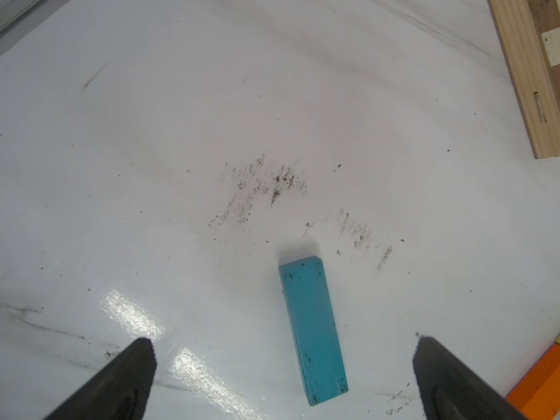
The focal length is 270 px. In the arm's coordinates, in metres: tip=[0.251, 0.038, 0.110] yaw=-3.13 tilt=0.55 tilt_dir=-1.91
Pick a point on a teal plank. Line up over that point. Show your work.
Teal plank: pixel (312, 329)
Where the gripper would land: (256, 282)
Error right in the picture ≈ 0.037 m
Error up in the picture ≈ -0.027 m
Picture right, in the arm's axes = (cos(yaw), sin(yaw)) = (cos(-3.13), sin(-3.13)) = (-1.000, -0.012)
Picture up, in the arm's axes = (-sin(yaw), cos(yaw)) = (0.012, -1.000)
Move = error right · picture right + error up · picture up = 0.037 · (-1.000, -0.012) + (-0.027) · (0.012, -1.000) = (-0.037, 0.027) m
New position = tip + move = (0.251, 0.038) + (-0.037, 0.027) = (0.214, 0.065) m
Distance to move = √((-0.037)² + 0.027²) = 0.046 m
Lined up already (within 0.02 m)? 0.046 ≥ 0.02, so no
